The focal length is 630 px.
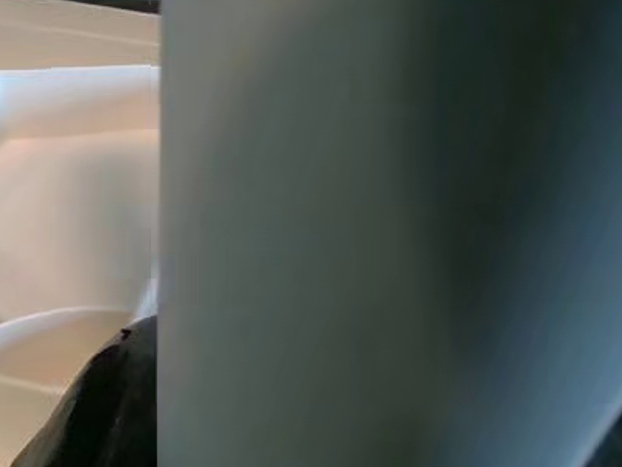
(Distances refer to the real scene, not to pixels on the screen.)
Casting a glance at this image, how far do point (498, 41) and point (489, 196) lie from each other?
1.0cm

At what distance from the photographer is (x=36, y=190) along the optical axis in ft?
0.651

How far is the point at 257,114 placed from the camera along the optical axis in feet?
0.158

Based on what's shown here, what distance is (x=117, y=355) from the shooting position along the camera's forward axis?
0.228 feet

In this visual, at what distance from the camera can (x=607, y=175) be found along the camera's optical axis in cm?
4.6

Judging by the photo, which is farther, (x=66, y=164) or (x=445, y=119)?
(x=66, y=164)

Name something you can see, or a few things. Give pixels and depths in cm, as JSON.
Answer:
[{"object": "leg", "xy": [406, 249], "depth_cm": 4.8}]

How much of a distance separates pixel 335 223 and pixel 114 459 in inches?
1.25

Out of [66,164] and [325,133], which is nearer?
[325,133]

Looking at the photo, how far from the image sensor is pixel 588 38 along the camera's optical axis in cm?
4.2

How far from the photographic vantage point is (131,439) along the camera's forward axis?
0.195 feet

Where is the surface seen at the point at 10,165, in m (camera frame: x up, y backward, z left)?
(0.023, -0.205, 0.102)

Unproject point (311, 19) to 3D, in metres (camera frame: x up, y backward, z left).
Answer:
(0.015, -0.044, 0.000)

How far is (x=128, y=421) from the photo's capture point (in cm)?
6.2

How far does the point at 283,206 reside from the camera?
0.163 ft

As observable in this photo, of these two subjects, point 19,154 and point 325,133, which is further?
point 19,154
